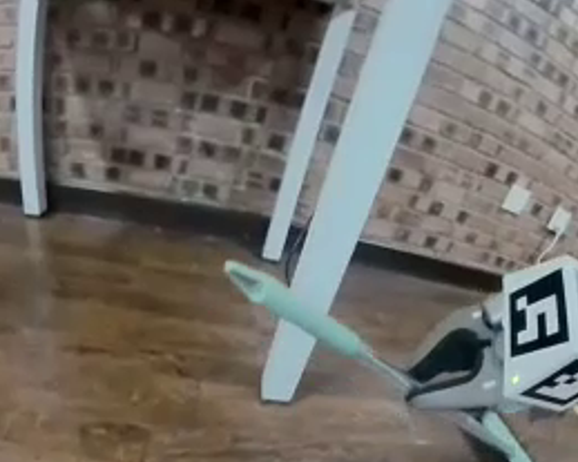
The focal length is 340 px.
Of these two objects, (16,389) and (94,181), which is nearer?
(16,389)

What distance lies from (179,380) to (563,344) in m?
0.548

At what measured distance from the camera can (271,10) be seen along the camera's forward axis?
797mm

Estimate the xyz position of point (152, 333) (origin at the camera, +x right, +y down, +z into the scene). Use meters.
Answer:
(-0.268, 0.193, 0.609)

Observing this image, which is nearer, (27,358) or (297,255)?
(27,358)

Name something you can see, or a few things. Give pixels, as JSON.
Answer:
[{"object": "broom", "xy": [313, 326]}]

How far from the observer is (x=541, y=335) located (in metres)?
0.171

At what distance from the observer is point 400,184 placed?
1.015 meters

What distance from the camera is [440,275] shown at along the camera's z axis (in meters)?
1.153

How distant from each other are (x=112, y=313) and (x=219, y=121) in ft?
1.834

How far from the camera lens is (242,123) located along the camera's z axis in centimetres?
91.0

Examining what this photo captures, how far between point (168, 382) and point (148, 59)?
77.8 centimetres

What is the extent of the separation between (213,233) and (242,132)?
310 millimetres

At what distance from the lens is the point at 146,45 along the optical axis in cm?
80.5

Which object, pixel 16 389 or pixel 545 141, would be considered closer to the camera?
pixel 16 389

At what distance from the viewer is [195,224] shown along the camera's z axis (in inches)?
39.80

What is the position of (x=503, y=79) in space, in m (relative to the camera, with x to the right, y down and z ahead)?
(0.621, -0.476, 0.892)

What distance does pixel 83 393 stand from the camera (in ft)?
1.476
